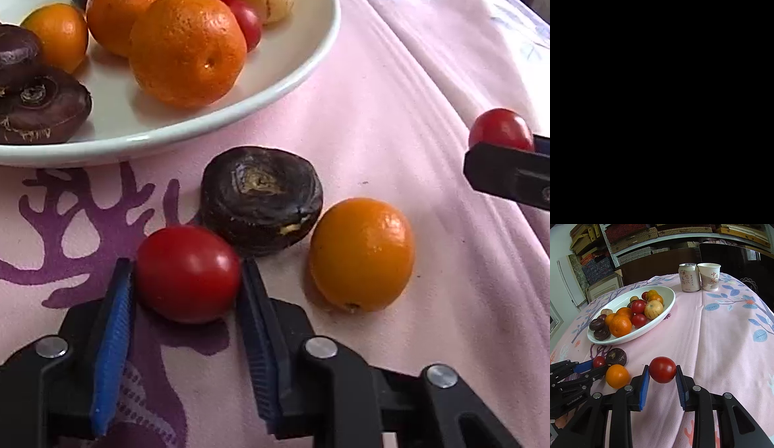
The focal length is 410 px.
Prompt: Identify whichever of the surface at (472, 321) and the red tomato at (187, 274) lies farther from the camera. Use a full sentence.
Response: Seen from the camera, of the surface at (472, 321) and the red tomato at (187, 274) the further one is the surface at (472, 321).

Prompt: Find the depth of the surface at (13, 83). Use a full sentence.
Response: Seen from the camera, the surface at (13, 83) lies at a depth of 4.4 inches.

Prompt: The small orange at (361, 252) or the surface at (127, 133), which one's closer? Use a full sentence.
Response: Depth-wise, of the surface at (127, 133) and the small orange at (361, 252), the nearer is the small orange at (361, 252).

